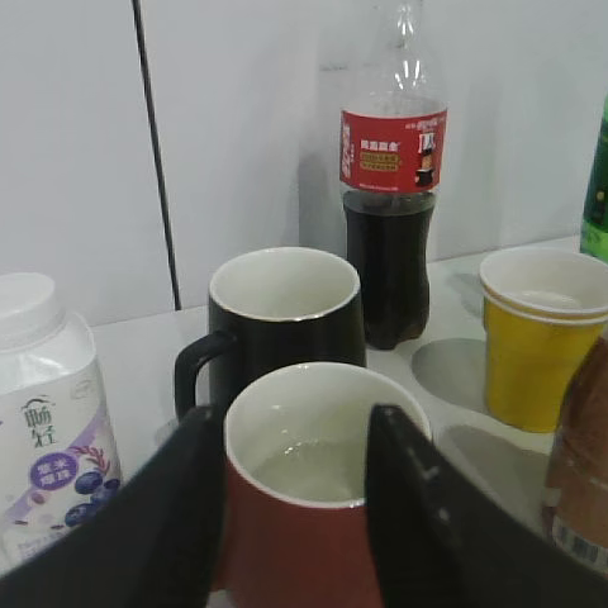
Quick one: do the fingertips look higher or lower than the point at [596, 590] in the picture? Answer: higher
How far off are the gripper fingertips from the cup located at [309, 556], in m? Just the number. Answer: 0.090
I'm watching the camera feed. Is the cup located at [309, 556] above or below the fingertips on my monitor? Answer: below
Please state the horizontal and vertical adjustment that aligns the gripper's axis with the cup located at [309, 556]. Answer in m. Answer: 0.006 right / 0.073 down
